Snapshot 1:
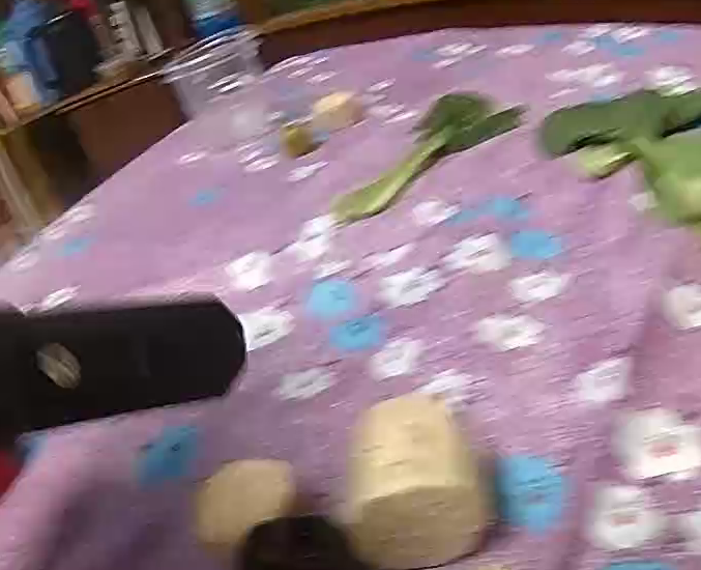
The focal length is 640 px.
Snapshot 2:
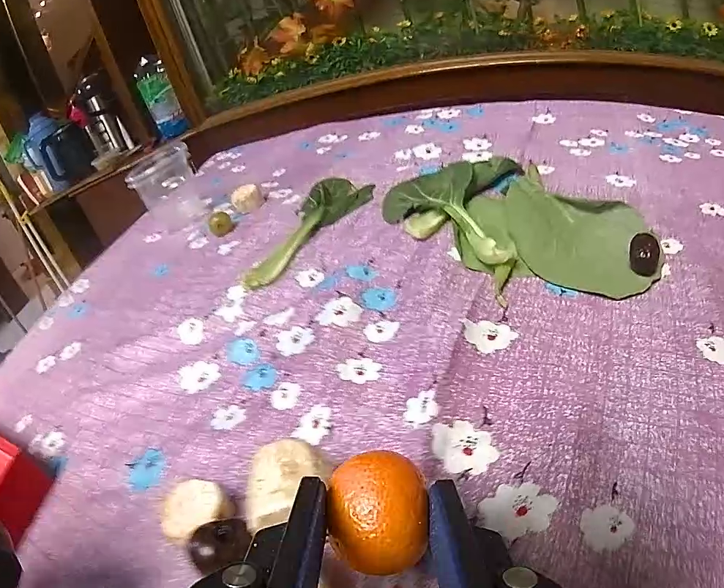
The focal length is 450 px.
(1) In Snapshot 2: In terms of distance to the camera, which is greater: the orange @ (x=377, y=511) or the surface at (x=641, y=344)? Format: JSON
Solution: {"answer": "surface at (x=641, y=344)"}
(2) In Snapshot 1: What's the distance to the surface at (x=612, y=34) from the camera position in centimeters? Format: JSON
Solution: {"answer_cm": 49.9}
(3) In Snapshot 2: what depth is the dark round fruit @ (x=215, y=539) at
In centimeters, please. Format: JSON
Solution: {"answer_cm": 13.4}
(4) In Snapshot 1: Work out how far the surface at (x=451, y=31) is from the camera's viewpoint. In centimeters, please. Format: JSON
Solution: {"answer_cm": 62.2}
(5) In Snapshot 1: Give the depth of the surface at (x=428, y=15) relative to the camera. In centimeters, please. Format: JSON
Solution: {"answer_cm": 123.1}
